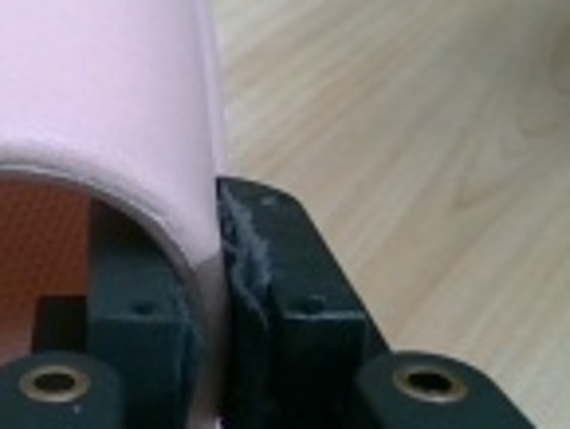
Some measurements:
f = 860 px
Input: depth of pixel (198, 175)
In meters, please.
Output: roughly 0.100 m
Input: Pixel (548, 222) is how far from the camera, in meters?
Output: roughly 0.310 m
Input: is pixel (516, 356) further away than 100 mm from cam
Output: yes
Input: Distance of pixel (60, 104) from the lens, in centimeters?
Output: roughly 8.8 cm
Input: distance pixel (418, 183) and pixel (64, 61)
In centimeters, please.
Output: roughly 21.0 cm
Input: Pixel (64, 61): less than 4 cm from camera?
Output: no
